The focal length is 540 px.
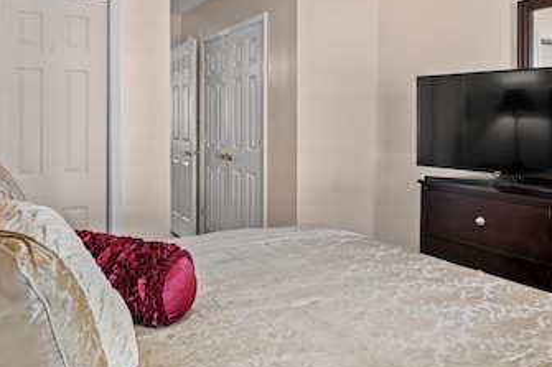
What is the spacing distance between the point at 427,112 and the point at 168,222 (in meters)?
1.67

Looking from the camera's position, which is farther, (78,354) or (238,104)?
(238,104)

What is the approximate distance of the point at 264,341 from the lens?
1195 millimetres

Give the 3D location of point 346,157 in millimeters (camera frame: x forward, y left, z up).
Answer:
(3854, -484, 195)

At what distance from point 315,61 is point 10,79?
1.95 metres

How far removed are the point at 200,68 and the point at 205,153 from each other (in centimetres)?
85

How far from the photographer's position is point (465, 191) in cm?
277

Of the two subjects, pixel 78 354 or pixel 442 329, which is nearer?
pixel 78 354

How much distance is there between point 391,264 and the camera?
6.03 ft

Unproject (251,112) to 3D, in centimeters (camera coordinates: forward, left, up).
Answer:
(430, 20, 57)

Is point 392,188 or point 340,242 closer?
point 340,242

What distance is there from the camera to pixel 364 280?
1642 mm

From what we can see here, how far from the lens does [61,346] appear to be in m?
0.67

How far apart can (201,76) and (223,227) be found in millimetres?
1489

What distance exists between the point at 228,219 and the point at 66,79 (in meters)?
2.15

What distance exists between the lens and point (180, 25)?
5.81m

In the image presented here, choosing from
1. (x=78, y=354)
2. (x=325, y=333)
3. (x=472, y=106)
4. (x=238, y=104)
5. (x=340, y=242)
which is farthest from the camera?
(x=238, y=104)

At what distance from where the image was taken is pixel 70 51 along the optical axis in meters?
2.98

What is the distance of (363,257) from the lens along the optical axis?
1915 millimetres

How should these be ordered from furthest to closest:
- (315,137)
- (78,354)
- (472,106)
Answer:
(315,137), (472,106), (78,354)

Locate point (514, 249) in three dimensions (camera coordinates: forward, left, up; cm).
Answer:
(257, -105, -28)

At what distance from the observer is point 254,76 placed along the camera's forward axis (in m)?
4.22

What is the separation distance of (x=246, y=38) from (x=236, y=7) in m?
0.35
